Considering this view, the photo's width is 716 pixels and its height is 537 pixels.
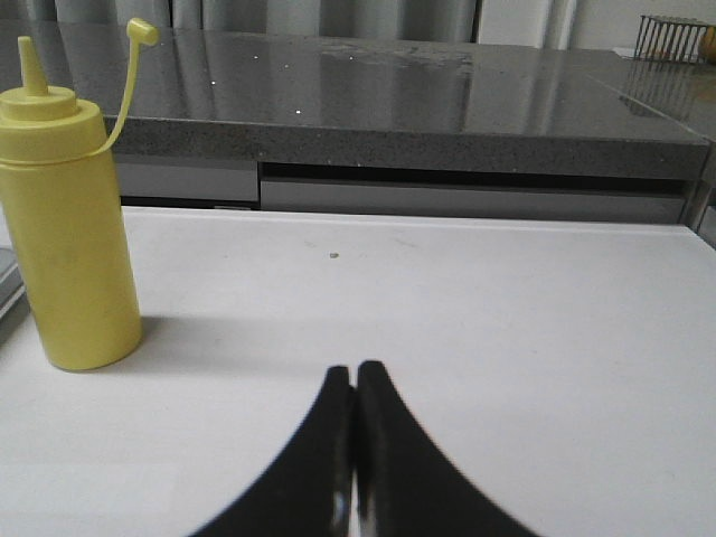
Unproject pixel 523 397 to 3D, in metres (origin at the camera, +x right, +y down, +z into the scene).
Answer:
(0.109, 0.092, 0.358)

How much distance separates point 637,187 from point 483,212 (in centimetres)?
16.6

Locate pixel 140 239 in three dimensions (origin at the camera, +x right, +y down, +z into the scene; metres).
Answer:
(-0.203, -0.015, 0.525)

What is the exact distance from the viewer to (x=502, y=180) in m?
0.607

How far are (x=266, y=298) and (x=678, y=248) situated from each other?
410 millimetres

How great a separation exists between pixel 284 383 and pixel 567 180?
399 millimetres

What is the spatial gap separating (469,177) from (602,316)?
21.8 cm

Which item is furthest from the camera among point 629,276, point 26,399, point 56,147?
point 629,276

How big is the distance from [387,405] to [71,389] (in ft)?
1.029

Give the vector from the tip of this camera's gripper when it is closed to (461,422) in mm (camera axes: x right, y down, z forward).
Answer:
(62, 70, 221)

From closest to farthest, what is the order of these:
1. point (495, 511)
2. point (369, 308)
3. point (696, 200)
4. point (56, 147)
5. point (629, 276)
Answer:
point (495, 511) → point (56, 147) → point (369, 308) → point (629, 276) → point (696, 200)

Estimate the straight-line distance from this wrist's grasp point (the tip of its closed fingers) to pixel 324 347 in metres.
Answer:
0.282

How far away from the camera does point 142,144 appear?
1.810 ft

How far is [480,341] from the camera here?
40.7 centimetres

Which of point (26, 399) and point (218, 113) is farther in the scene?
point (218, 113)

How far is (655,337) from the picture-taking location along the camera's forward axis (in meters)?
0.421

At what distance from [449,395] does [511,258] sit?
0.674 feet

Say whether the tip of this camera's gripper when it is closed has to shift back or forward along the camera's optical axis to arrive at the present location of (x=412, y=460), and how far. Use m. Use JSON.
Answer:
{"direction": "back", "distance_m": 0.038}

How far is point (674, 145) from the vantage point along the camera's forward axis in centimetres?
55.0

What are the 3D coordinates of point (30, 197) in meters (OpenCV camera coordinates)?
(-0.172, -0.031, 0.295)

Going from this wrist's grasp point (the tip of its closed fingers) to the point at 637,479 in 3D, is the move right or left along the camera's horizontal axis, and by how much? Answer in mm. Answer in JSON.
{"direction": "right", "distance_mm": 152}

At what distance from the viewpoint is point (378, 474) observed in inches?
3.09

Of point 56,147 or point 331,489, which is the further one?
point 56,147

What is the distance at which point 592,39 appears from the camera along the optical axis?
3.546 ft

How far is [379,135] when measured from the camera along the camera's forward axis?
543mm

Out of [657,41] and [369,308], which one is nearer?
[369,308]

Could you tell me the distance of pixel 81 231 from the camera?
312 millimetres
